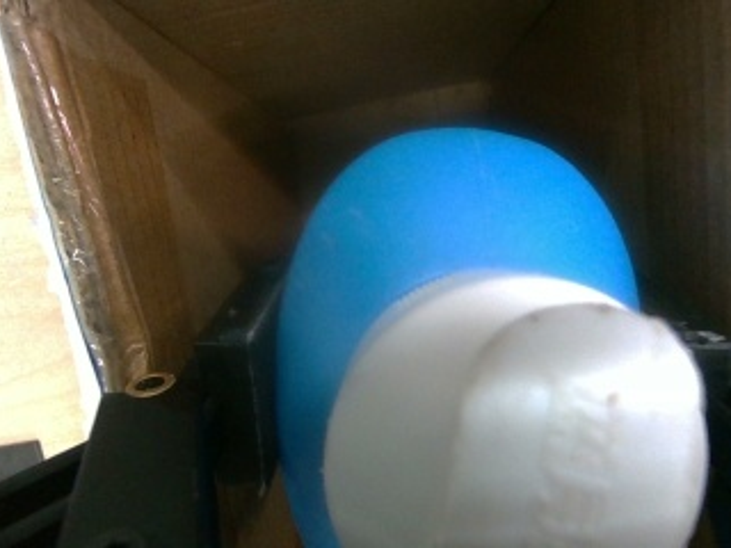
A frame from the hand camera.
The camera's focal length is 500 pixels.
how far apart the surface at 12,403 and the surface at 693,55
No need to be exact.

33 centimeters

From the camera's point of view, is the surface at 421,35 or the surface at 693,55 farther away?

the surface at 421,35

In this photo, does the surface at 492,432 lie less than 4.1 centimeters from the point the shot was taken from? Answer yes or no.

no

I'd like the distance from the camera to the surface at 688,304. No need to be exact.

7 centimeters

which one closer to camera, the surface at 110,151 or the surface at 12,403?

the surface at 110,151

